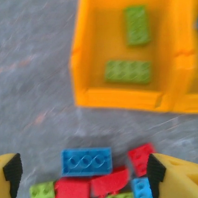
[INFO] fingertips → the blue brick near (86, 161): 5.8 in
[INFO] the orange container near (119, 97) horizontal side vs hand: right
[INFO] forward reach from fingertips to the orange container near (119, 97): 5.2 in
